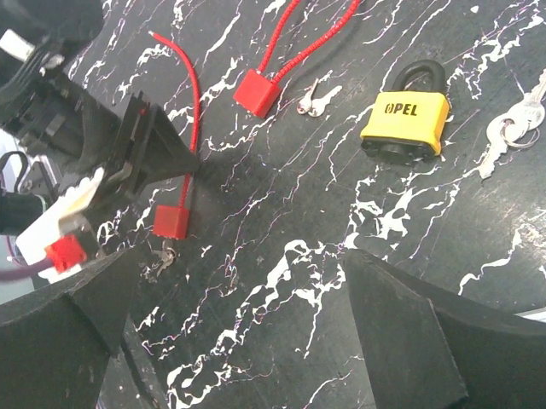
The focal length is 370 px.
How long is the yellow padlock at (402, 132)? 6.9 centimeters
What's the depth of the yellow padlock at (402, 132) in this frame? 23.3 centimeters
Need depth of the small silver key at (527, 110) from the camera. 21.9 centimeters
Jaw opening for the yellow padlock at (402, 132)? 4.5 centimeters
